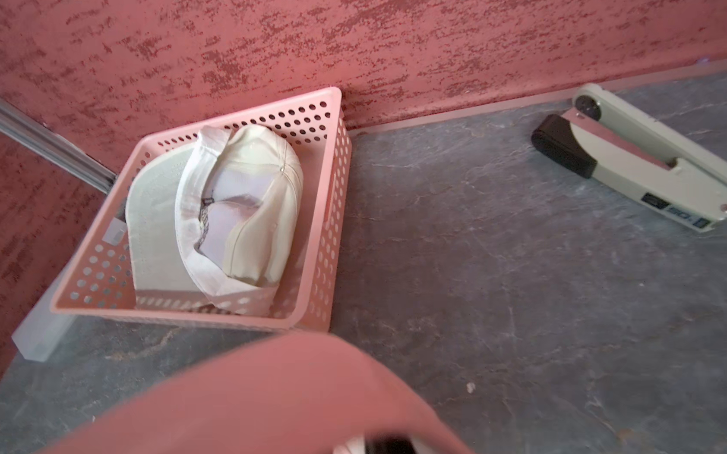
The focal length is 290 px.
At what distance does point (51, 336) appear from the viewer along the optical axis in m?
0.39

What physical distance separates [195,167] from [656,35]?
506 mm

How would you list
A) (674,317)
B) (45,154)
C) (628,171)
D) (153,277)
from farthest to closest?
(45,154) > (153,277) > (628,171) > (674,317)

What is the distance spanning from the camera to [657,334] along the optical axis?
222 mm

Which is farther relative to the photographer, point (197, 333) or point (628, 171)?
point (197, 333)

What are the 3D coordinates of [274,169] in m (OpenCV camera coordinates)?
(-0.104, -0.062, 0.332)

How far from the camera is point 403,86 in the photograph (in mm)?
379

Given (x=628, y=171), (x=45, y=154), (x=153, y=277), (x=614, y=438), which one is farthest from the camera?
(x=45, y=154)

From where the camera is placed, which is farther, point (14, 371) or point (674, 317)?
point (14, 371)

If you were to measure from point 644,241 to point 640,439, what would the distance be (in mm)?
137

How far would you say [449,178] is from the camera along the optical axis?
331 millimetres

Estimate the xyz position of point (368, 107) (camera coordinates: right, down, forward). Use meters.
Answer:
(0.006, -0.156, 0.409)

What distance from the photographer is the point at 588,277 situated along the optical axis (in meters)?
0.25

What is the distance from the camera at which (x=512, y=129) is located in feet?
1.10

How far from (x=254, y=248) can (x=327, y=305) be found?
3.57 inches

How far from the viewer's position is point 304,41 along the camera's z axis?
337mm

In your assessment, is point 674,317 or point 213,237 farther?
point 213,237

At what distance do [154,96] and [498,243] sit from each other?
1.668ft

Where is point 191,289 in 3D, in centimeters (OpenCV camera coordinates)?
(-18.7, 6.4, 30.3)

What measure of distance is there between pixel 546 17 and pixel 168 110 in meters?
0.51

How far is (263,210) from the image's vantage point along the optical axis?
0.28 metres

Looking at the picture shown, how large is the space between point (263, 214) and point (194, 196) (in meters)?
0.13

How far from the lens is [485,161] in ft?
1.07
